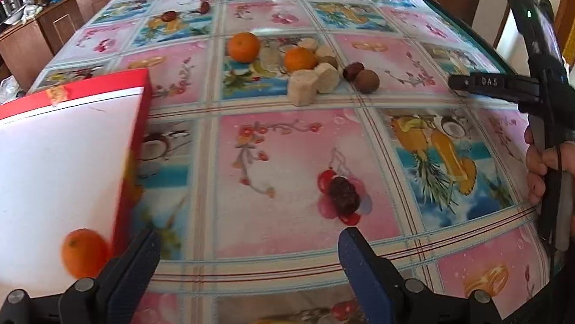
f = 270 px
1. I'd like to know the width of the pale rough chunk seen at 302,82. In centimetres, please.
The pale rough chunk seen at 302,82: about 2.5 cm.
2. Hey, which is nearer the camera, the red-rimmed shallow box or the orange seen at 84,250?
The orange is the nearer one.
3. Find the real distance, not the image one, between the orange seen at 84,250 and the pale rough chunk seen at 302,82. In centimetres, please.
Looks like 20.6 cm.
